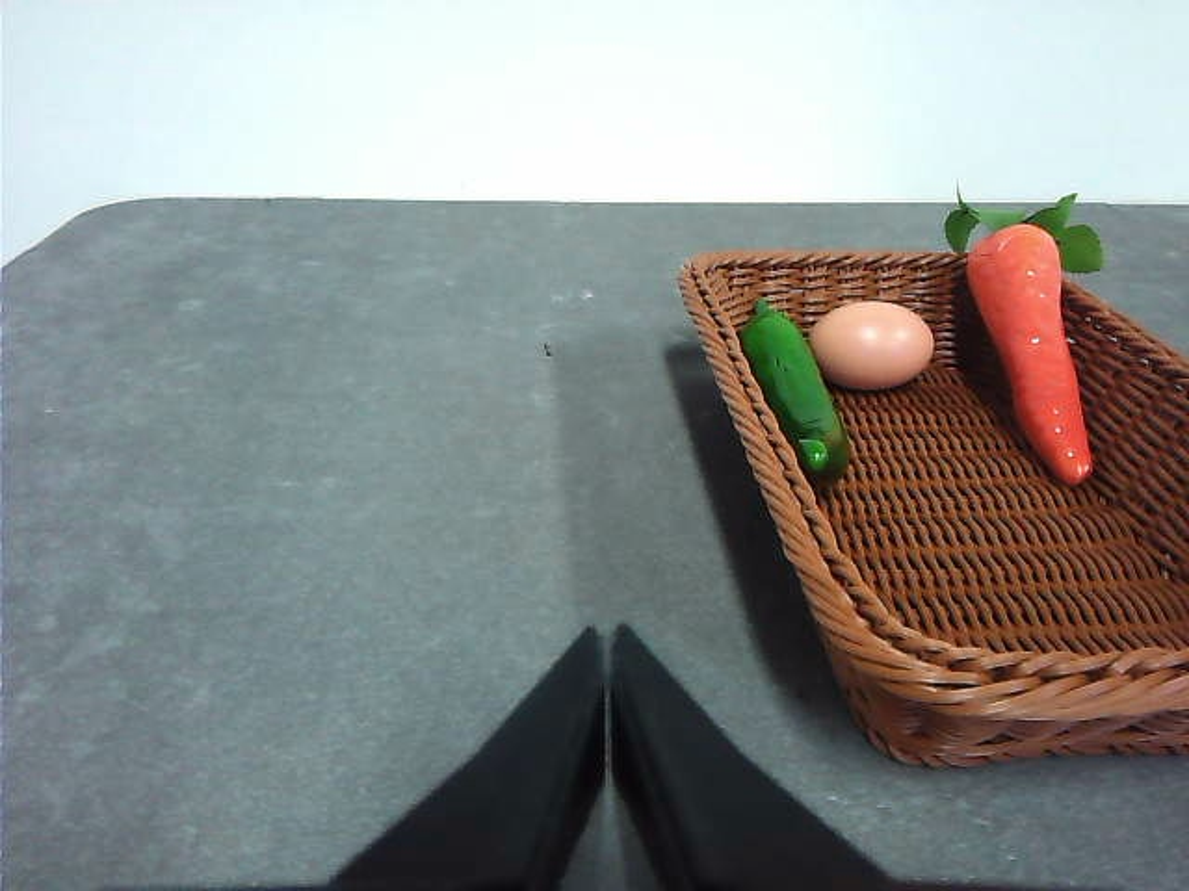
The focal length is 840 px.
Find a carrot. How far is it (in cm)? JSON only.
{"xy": [1032, 342], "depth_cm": 40.4}
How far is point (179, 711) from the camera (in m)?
0.273
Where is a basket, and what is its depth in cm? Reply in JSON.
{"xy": [966, 615], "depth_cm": 30.8}
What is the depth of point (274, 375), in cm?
46.3
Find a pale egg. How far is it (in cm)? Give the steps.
Position in the image: (872, 342)
Endpoints: (872, 301), (872, 390)
Size in pixels = 390 - 301 = 89 px
Real size ~ 4.7 cm
Depth = focal length * real size / size in pixels = 840 * 4.7 / 89 = 44.4 cm
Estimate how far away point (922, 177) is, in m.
0.765
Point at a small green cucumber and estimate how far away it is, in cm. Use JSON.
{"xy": [794, 385], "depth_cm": 37.2}
